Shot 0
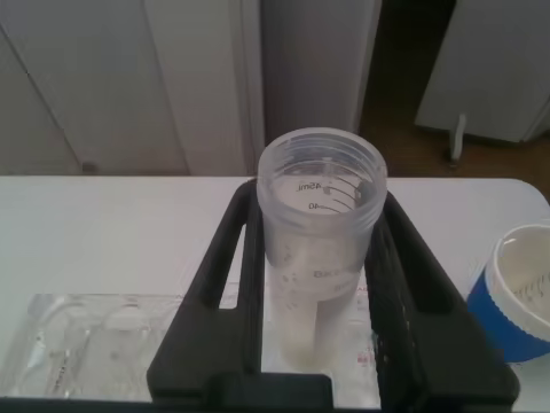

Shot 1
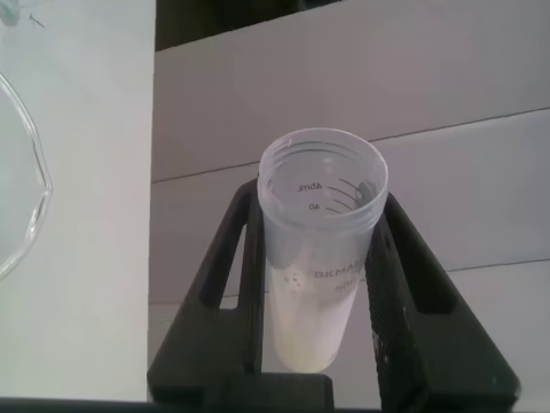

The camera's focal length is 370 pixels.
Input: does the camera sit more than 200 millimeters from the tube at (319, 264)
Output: no
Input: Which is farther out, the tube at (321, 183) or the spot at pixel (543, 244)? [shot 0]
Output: spot at pixel (543, 244)
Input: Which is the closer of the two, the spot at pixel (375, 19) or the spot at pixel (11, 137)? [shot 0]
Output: spot at pixel (375, 19)
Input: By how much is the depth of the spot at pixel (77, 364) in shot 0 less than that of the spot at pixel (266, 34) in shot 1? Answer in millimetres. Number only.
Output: 841
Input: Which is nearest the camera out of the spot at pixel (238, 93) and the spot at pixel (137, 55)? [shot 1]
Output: spot at pixel (137, 55)
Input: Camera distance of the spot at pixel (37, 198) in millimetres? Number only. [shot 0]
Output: 370
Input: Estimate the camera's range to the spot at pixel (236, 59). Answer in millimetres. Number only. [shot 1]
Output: 1118
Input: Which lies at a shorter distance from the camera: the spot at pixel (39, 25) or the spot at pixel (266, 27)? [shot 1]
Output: spot at pixel (39, 25)
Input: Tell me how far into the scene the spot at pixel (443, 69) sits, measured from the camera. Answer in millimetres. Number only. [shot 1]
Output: 1003
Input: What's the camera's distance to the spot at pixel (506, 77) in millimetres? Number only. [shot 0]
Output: 1211
